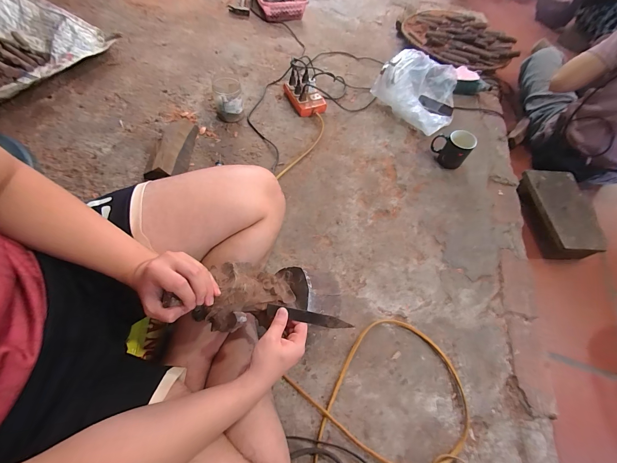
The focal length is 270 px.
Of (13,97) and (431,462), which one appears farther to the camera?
(13,97)

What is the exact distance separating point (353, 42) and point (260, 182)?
1075mm

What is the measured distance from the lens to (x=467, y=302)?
2.190 ft

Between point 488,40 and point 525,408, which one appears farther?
point 488,40

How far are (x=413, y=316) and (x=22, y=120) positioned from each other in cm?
119.7

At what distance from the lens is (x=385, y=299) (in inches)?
26.25

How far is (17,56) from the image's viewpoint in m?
0.822

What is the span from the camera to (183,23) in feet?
3.608

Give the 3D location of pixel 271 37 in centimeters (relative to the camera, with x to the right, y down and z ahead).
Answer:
(-16.1, -85.1, 116.9)

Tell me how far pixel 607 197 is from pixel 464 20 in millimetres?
945

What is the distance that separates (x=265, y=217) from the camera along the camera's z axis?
507 millimetres

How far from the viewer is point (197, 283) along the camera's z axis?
353 mm

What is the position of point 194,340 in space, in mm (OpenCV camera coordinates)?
(-210, 201, 488)

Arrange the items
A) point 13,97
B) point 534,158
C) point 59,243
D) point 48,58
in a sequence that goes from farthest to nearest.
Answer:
point 534,158 → point 48,58 → point 13,97 → point 59,243

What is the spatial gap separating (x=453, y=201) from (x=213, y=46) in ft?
3.515

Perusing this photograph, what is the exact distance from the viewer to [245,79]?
100.4 centimetres

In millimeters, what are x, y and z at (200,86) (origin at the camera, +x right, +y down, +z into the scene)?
(-390, -525, 962)

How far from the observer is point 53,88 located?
83.3cm

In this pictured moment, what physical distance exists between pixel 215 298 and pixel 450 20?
1.577 meters

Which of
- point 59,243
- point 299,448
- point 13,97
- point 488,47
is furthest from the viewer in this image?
point 488,47

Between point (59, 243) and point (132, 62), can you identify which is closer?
point (59, 243)

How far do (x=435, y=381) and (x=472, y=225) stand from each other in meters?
0.442

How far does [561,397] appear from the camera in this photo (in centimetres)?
63.8
